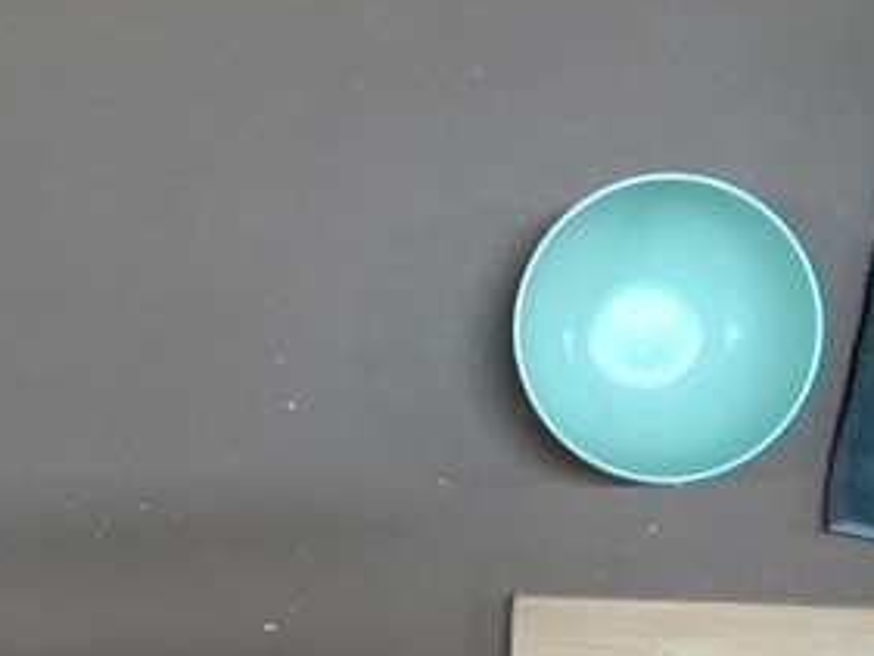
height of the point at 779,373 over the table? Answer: 37 mm
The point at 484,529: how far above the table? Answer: 0 mm
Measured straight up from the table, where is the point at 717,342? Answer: 16 mm
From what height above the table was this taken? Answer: 570 mm
